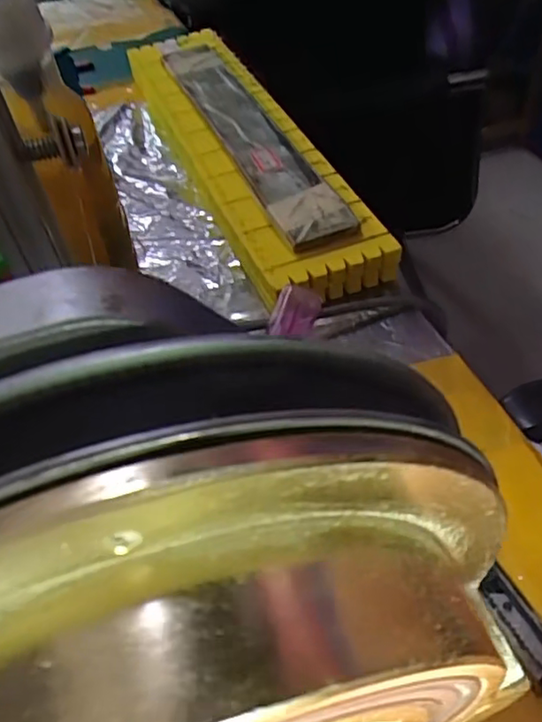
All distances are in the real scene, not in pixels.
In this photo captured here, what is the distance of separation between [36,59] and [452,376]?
10.04 inches

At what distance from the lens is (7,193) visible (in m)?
0.23

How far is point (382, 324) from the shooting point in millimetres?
358

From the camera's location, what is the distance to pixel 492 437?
0.978 feet

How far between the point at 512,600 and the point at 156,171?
0.39m

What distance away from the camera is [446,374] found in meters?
0.33

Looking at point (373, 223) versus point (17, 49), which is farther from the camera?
point (373, 223)

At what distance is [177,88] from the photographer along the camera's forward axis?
50.8 cm

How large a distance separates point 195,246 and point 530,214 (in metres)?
1.15

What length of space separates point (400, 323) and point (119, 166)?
0.27 meters

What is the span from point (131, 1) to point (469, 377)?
23.60 inches

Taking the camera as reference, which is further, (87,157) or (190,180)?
(190,180)

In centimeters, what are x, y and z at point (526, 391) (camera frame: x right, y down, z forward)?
(19.1, 2.2, 46.6)

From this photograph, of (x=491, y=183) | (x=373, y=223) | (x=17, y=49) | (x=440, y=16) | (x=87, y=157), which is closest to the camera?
(x=17, y=49)

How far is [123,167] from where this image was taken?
19.34 inches

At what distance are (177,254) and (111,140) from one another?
5.97 inches

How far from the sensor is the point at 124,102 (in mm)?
565

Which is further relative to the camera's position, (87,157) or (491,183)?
(491,183)

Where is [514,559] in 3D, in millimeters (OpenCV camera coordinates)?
(102, 83, 260)

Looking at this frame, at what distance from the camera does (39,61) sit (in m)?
0.30

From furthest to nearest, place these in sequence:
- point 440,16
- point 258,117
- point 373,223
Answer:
point 440,16 > point 258,117 > point 373,223

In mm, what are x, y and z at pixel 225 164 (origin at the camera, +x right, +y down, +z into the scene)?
(-31, -136, 436)

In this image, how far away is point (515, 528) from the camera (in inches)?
10.53
